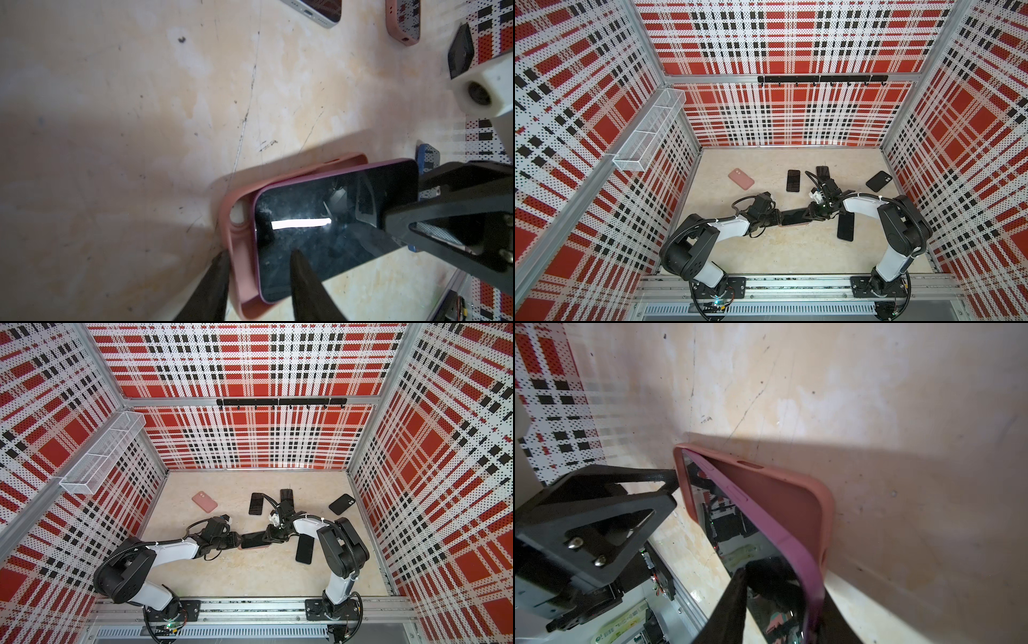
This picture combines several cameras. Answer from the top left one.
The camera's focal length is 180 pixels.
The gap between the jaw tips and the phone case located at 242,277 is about 0.023 m.
